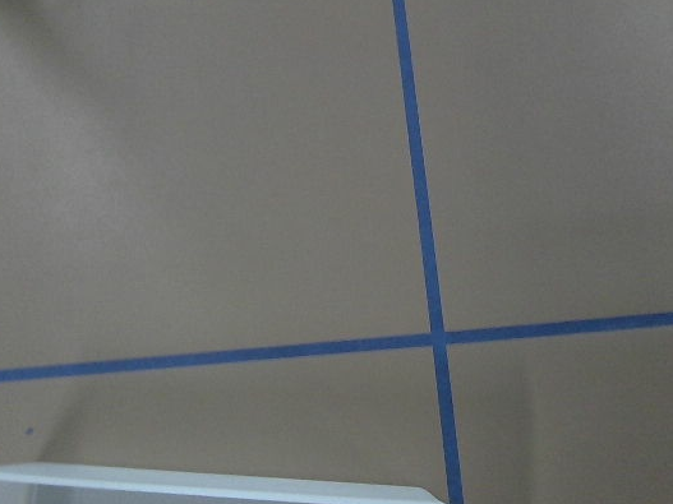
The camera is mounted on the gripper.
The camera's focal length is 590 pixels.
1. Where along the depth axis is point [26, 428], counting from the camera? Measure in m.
0.446 m
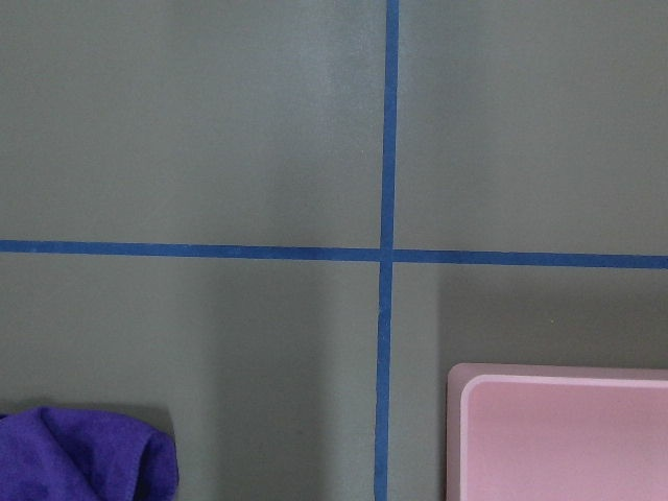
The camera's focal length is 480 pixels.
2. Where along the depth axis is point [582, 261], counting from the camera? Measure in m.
0.367 m
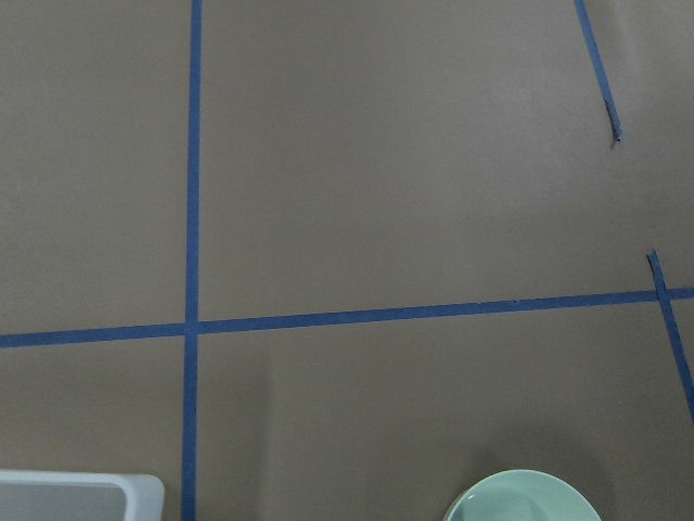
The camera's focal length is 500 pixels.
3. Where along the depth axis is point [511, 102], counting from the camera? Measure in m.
0.486 m
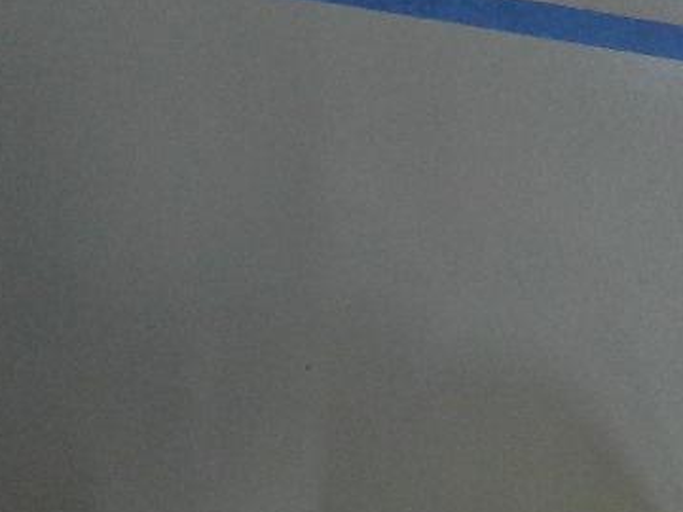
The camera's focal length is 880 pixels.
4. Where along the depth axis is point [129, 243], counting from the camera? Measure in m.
0.224 m
